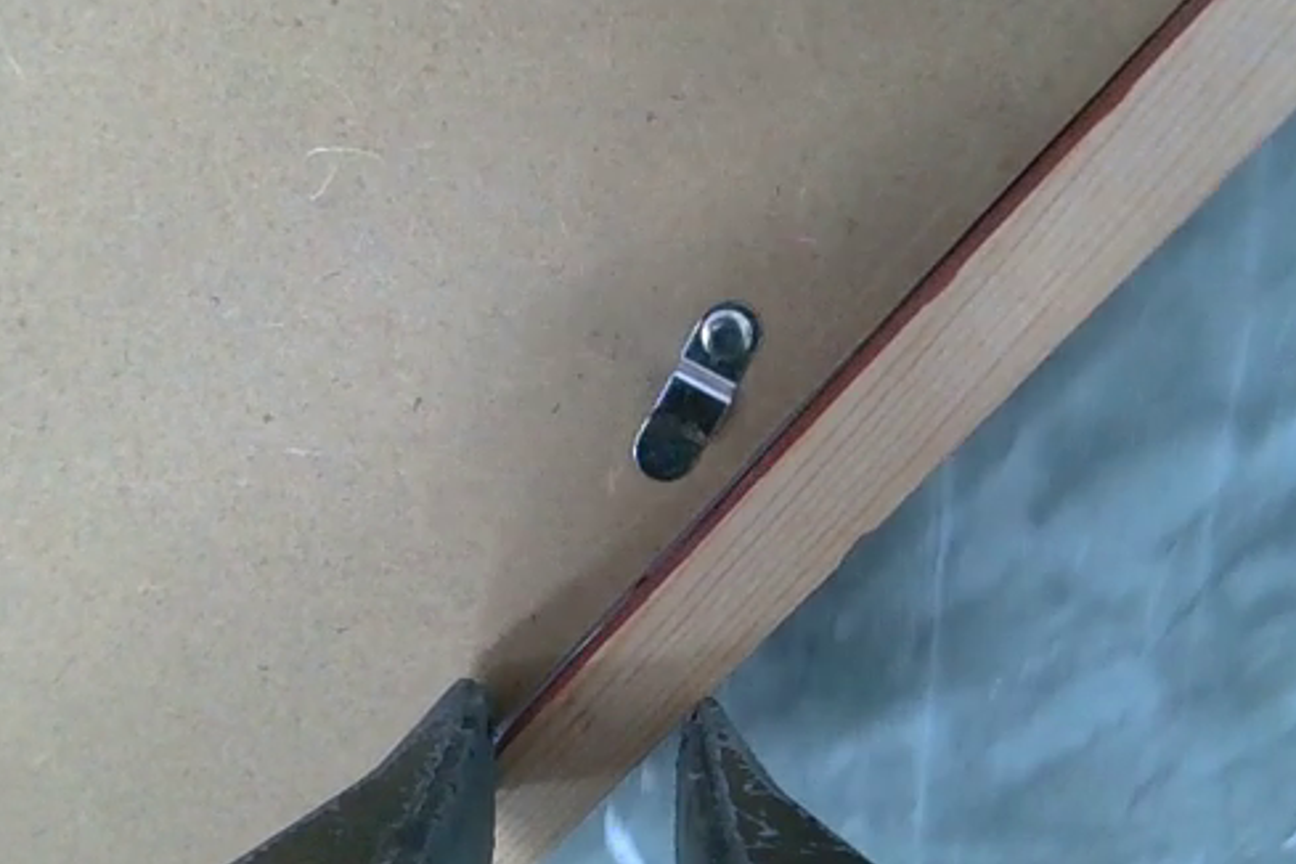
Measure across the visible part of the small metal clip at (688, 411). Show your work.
Physical size ≈ 2.4 cm
Endpoints: (655, 477), (743, 305)
Size in the image = √((743 - 655)² + (477 - 305)²) = 193 px
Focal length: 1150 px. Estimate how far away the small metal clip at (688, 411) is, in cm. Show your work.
Depth = focal length × physical size / size in the image = 1150 × 2.4 / 193 = 14.3 cm
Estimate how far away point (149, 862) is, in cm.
17.4
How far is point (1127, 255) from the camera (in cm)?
12.3
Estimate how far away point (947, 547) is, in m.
0.154
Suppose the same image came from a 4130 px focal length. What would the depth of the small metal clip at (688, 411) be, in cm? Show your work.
Depth = focal length × physical size / size in the image = 4130 × 2.4 / 193 = 51.4 cm
